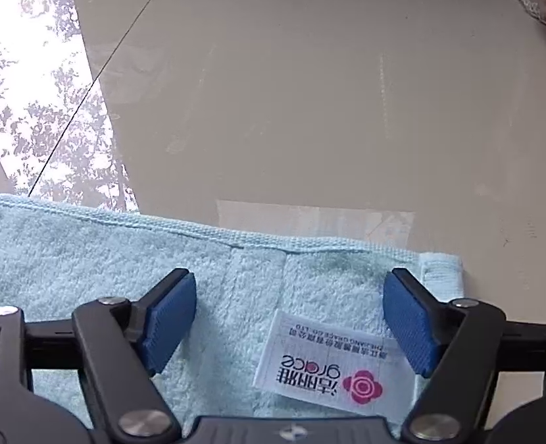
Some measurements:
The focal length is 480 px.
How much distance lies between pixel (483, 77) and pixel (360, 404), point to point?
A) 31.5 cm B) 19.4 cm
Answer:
B
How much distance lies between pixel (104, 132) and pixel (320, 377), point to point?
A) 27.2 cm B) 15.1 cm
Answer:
B
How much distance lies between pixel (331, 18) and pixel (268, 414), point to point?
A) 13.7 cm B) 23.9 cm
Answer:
B
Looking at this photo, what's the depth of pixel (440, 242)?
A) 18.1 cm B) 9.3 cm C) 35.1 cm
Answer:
A
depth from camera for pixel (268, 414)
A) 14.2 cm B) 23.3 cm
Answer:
A
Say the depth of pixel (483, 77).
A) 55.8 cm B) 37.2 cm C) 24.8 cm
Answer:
C
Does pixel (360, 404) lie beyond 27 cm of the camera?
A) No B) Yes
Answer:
A
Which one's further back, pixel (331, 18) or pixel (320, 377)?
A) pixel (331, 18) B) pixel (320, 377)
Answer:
A
